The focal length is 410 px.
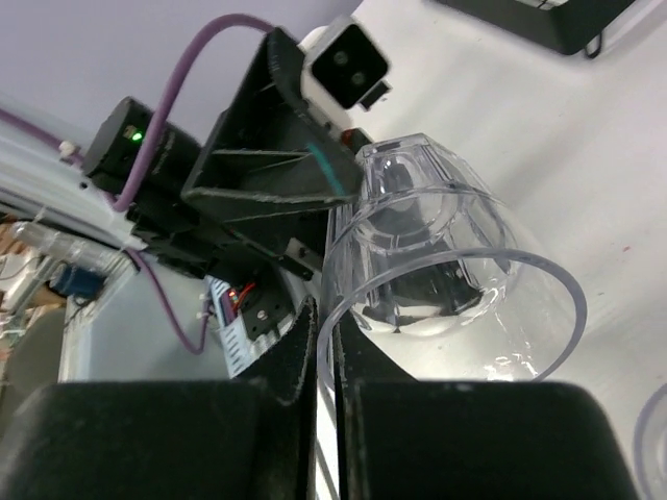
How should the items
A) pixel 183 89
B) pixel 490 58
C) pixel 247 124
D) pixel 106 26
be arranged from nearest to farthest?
pixel 247 124, pixel 490 58, pixel 106 26, pixel 183 89

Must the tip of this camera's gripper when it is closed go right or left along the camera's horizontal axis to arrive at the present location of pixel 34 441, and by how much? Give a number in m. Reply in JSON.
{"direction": "left", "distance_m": 0.021}

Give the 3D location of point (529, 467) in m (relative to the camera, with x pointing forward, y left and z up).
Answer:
(0.030, -0.015, -0.016)

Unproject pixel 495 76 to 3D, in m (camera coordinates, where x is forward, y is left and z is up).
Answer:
(0.396, -0.160, 0.171)

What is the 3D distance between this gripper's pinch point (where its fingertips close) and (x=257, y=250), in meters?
0.08

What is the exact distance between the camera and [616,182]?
28.7 centimetres

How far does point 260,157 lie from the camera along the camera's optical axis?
0.17m

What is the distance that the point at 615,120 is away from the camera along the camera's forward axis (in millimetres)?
304

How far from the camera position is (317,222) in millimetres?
243

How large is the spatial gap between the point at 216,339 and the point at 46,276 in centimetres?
93.8

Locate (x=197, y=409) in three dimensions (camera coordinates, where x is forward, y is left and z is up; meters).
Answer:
(0.033, 0.011, -0.013)

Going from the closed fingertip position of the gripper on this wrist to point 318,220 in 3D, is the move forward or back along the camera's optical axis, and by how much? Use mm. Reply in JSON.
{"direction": "forward", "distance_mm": 95}

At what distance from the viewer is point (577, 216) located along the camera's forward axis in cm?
29.5

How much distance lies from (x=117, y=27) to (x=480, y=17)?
0.49 m

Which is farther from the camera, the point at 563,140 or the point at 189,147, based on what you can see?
the point at 563,140

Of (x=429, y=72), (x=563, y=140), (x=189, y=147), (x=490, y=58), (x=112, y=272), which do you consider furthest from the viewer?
(x=112, y=272)

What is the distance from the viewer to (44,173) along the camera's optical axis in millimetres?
628

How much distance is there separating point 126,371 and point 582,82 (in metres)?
0.71

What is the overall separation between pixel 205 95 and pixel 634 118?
0.60 meters

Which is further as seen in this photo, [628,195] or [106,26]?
[106,26]

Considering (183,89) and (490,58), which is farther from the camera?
(183,89)

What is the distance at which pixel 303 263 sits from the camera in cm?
23.0

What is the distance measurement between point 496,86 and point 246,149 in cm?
30.4

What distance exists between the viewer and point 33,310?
1214 mm

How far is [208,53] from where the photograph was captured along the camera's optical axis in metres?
0.64

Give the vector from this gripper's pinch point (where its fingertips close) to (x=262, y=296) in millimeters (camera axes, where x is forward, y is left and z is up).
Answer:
(334, 80, -33)

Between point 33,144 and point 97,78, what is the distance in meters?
0.14
